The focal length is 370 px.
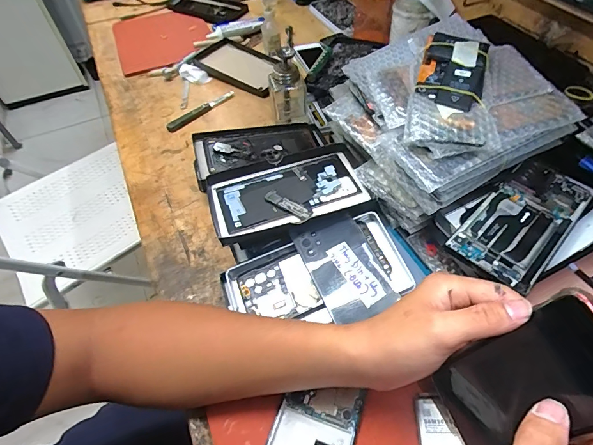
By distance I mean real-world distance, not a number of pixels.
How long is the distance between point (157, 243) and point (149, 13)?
67.5 cm

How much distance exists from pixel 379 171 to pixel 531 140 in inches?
6.01

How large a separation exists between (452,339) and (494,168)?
0.206m

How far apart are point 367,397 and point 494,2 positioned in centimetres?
54.8

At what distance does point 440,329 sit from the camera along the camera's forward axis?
23.8 centimetres

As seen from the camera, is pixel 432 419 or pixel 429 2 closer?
pixel 432 419

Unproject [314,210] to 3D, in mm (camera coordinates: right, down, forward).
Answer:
(21, -13, 418)

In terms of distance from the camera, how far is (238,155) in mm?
515

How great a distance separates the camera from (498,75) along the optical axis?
1.248ft

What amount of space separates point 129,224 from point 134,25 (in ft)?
1.495

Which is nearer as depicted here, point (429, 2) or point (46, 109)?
point (429, 2)

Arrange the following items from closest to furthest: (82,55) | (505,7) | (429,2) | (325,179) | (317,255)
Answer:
(317,255) < (325,179) < (505,7) < (429,2) < (82,55)

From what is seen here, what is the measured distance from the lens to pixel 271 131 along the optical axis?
54.5 centimetres

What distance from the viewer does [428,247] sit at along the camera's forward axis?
42.2 centimetres

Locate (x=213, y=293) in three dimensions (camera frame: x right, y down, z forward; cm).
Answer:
(-9.3, 8.0, 41.8)

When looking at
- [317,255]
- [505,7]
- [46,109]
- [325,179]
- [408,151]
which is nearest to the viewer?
[408,151]

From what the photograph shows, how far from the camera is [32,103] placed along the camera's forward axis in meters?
1.639

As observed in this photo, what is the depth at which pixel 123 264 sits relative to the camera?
0.814 metres

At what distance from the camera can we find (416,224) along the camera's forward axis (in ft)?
1.346

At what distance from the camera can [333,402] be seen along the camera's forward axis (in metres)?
0.329

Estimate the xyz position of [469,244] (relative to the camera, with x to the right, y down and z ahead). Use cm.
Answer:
(15.8, 2.0, 32.7)

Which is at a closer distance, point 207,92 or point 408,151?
point 408,151

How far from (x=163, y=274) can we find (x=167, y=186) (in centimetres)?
14.7
